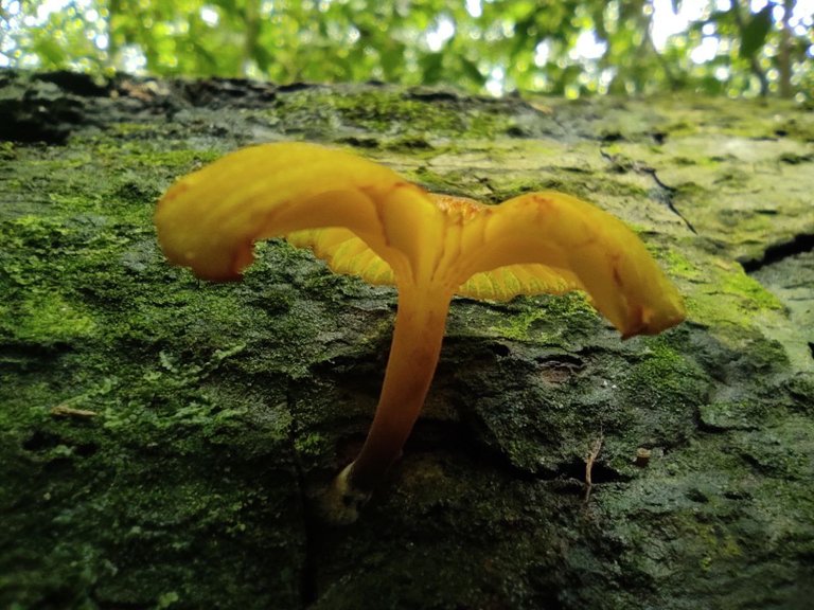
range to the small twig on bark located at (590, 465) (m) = 0.101
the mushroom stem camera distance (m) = 0.090
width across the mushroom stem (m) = 0.005
